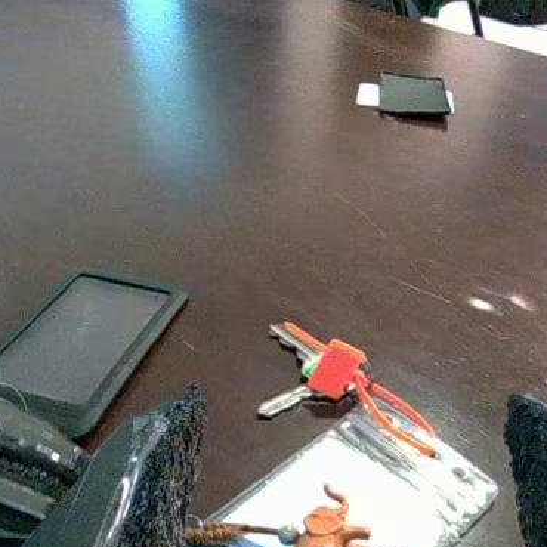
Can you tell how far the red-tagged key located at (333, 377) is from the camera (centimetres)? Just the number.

25

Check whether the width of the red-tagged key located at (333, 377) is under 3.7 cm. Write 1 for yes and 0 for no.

1

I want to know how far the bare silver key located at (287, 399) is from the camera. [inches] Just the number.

10

